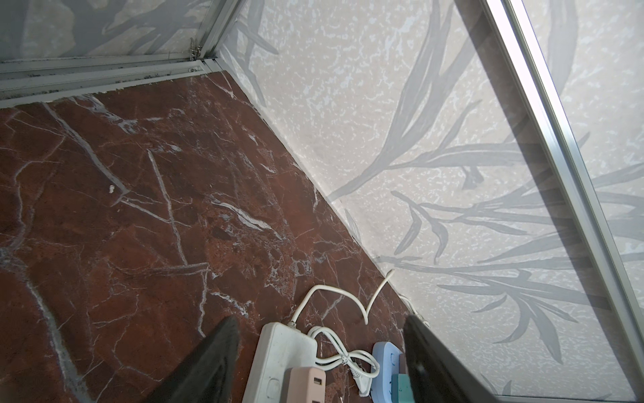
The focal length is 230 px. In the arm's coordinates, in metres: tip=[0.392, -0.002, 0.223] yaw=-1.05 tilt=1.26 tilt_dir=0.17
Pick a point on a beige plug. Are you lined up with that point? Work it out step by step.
Beige plug: at (307, 381)
Where the gripper would land if it went straight down: (151, 360)
Error right in the picture ≈ 0.133 m
Error up in the picture ≈ -0.016 m
Picture right, in the arm's axes = (cos(yaw), sin(yaw)) = (cos(-1.05), sin(-1.05)) = (0.498, -0.867)
Picture up, in the arm's axes = (-sin(yaw), cos(yaw)) = (0.867, 0.498)
Move = error right × picture right + error up × picture up = 0.133 × (0.498, -0.867) + (-0.016) × (0.867, 0.498) = (0.052, -0.123) m
Goal = tip + move = (0.392, -0.002) + (0.052, -0.123) = (0.444, -0.125) m
Length of the move = √(0.052² + (-0.123)²) = 0.134 m
Lined up (within 0.02 m)? 0.134 ≥ 0.02, so no
